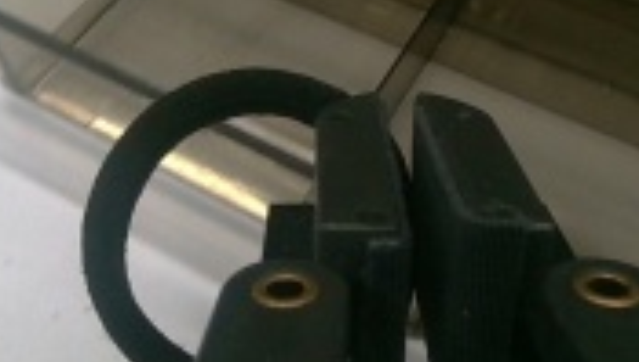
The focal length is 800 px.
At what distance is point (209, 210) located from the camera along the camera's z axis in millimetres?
160

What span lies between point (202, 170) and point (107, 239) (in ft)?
0.205

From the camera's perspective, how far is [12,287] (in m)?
0.152

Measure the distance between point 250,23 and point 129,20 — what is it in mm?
28

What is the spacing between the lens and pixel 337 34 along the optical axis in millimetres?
180

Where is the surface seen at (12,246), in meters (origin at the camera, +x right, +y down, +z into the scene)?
(-0.060, 0.013, 0.156)

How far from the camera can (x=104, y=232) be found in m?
0.100

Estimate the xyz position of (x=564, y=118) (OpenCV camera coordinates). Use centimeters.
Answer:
(5.2, -1.3, 16.9)

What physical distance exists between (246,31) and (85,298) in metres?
0.069

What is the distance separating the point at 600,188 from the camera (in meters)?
0.161

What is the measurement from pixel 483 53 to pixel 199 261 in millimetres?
78

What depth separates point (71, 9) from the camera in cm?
17.8

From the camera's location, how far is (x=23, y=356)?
0.145 meters

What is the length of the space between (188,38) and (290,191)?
4.9cm

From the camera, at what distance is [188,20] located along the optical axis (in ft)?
0.596

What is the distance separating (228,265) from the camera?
0.505ft

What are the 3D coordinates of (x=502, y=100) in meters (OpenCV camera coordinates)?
(0.039, -0.018, 0.172)
